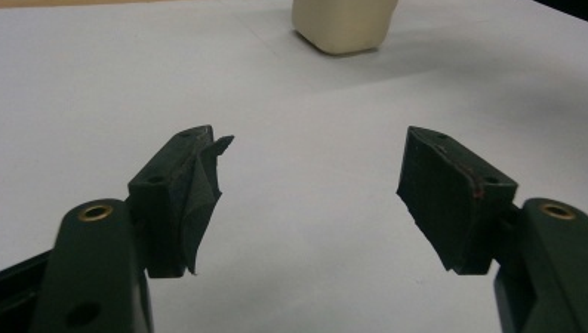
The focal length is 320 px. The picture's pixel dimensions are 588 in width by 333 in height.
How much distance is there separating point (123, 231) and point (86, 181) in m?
0.135

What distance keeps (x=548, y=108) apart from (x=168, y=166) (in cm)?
34.6

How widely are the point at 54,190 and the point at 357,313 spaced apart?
0.548ft

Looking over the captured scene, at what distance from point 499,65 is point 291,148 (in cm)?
28.0

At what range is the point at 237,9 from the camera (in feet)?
1.233

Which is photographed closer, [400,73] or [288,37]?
[400,73]

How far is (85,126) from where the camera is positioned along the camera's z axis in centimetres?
20.7

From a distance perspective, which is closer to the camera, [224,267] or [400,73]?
[224,267]

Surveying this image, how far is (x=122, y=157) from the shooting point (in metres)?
0.192

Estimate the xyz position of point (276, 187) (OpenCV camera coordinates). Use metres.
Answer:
(-0.010, 0.012, 0.189)

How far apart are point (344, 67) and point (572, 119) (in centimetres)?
21.0

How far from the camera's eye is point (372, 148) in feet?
0.737

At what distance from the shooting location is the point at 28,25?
0.958 ft

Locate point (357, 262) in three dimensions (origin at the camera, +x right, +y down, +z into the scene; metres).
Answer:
(0.032, 0.048, 0.160)

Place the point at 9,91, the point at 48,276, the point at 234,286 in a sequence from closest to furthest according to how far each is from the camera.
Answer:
the point at 48,276
the point at 234,286
the point at 9,91

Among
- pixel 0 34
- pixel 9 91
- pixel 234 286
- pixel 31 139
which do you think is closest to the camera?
pixel 234 286

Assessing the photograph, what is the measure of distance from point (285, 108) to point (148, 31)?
173 mm

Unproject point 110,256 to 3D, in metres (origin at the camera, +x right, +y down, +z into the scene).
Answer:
(-0.035, 0.017, 0.060)

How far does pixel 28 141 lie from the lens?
0.632 feet

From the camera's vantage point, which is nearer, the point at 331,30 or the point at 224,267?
the point at 224,267

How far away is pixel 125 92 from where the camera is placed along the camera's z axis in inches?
9.35

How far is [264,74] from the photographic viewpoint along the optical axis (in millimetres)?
279

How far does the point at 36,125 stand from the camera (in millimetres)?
203
